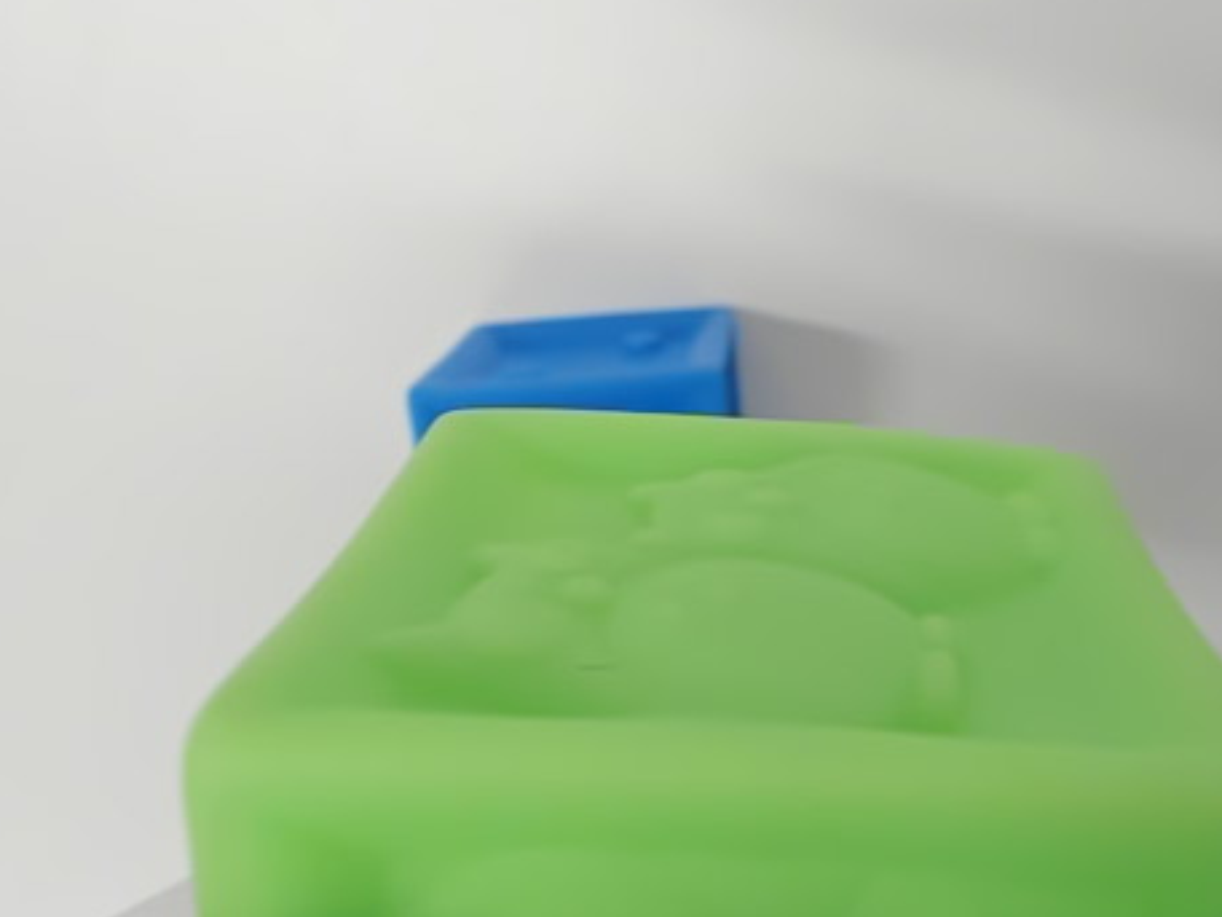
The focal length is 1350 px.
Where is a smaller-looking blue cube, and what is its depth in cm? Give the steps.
Pixel: (644, 363)
Edge pixels: (419, 382), (735, 358)
Size in the image = √((735 − 419)² + (382 − 358)²) = 317 px
Physical size ≈ 5.5 cm
Distance = focal length × physical size / size in the image = 1350 × 5.5 / 317 = 23.4 cm
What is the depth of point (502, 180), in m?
0.271
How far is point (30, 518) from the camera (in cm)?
29.4
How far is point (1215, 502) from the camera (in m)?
0.288
